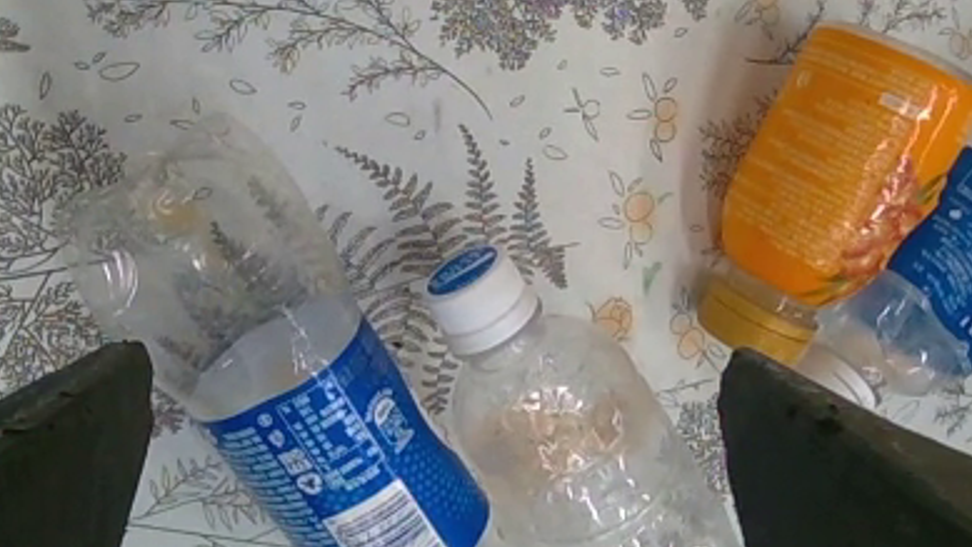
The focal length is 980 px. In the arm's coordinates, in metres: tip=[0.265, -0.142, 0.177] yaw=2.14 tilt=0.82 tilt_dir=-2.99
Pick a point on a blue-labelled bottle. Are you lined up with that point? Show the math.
Blue-labelled bottle: pixel (201, 256)
Going straight down, the gripper lands at: (220, 235)
Offset right in the picture ~ -0.007 m
Offset up in the picture ~ -0.007 m
Picture right, in the arm's axes = (cos(yaw), sin(yaw)) = (cos(2.14), sin(2.14)) = (-0.539, 0.842)
Picture up, in the arm's axes = (-sin(yaw), cos(yaw)) = (-0.842, -0.539)
Move = offset right * picture right + offset up * picture up = -0.007 * (-0.539, 0.842) + (-0.007) * (-0.842, -0.539) = (0.010, -0.002) m
Goal = tip + move = (0.265, -0.142) + (0.010, -0.002) = (0.275, -0.144) m
Length of the move = sqrt(0.010**2 + (-0.002)**2) = 0.010 m
Lined up (within 0.02 m)? 0.010 < 0.02, so yes
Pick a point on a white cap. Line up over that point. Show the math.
White cap: pixel (478, 293)
Going straight down, the gripper lands at: (220, 235)
Offset right in the picture ~ 0.067 m
Offset up in the picture ~ -0.016 m
Picture right, in the arm's axes = (cos(yaw), sin(yaw)) = (cos(2.14), sin(2.14)) = (-0.539, 0.842)
Picture up, in the arm's axes = (-sin(yaw), cos(yaw)) = (-0.842, -0.539)
Move = offset right * picture right + offset up * picture up = 0.067 * (-0.539, 0.842) + (-0.016) * (-0.842, -0.539) = (-0.023, 0.065) m
Goal = tip + move = (0.265, -0.142) + (-0.023, 0.065) = (0.242, -0.077) m
Length of the move = sqrt((-0.023)**2 + 0.065**2) = 0.069 m
Lined up before the move (within 0.02 m)? 0.069 >= 0.02, so no
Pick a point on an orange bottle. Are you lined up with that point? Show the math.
Orange bottle: pixel (850, 156)
Going straight down, the gripper lands at: (220, 235)
Offset right in the picture ~ 0.193 m
Offset up in the picture ~ 0.025 m
Picture right, in the arm's axes = (cos(yaw), sin(yaw)) = (cos(2.14), sin(2.14)) = (-0.539, 0.842)
Picture up, in the arm's axes = (-sin(yaw), cos(yaw)) = (-0.842, -0.539)
Move = offset right * picture right + offset up * picture up = 0.193 * (-0.539, 0.842) + 0.025 * (-0.842, -0.539) = (-0.125, 0.149) m
Goal = tip + move = (0.265, -0.142) + (-0.125, 0.149) = (0.140, 0.007) m
Length of the move = sqrt((-0.125)**2 + 0.149**2) = 0.194 m
Lined up (within 0.02 m)? 0.194 >= 0.02, so no
